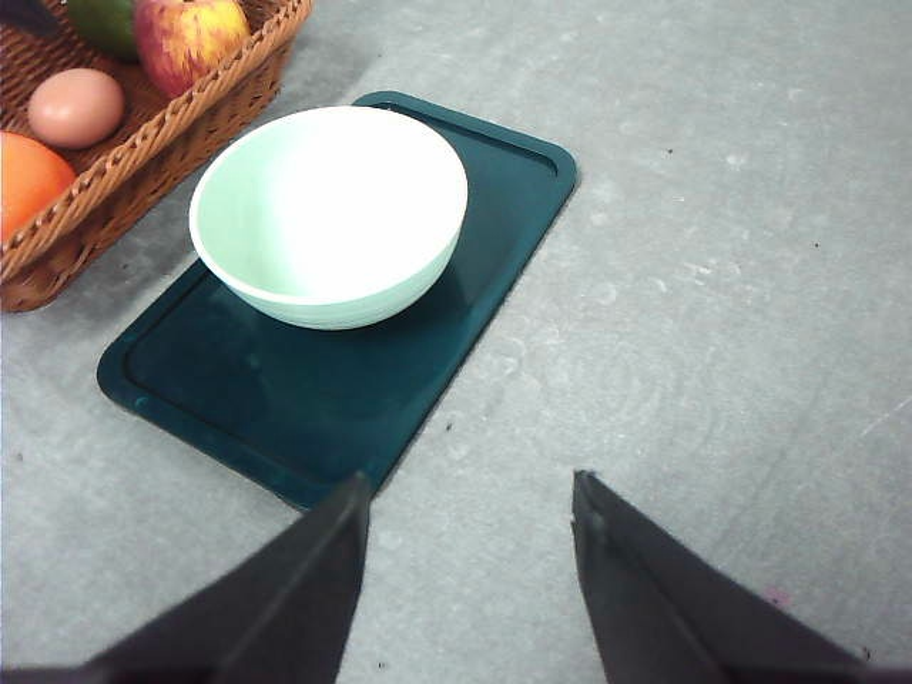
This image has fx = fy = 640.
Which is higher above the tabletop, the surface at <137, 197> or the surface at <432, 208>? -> the surface at <432, 208>
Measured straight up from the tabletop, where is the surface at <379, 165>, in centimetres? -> 4.2cm
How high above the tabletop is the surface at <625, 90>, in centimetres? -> 0.0cm
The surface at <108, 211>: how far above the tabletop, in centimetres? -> 2.7cm
